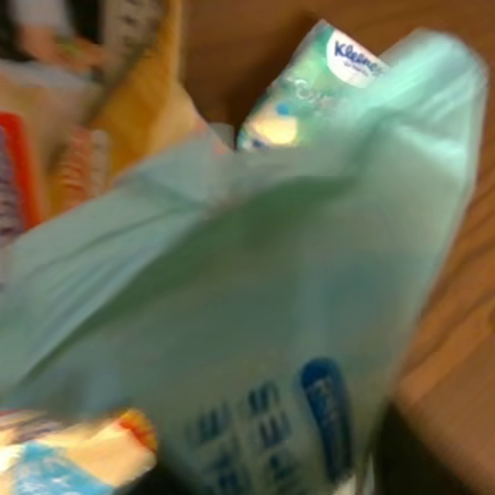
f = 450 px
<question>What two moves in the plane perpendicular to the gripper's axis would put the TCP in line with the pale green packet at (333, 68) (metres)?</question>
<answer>right 0.022 metres and up 0.060 metres</answer>
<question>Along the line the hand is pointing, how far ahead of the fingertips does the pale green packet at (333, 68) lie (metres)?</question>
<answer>0.153 metres</answer>
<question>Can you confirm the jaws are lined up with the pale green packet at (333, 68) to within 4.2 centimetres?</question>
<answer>nope</answer>
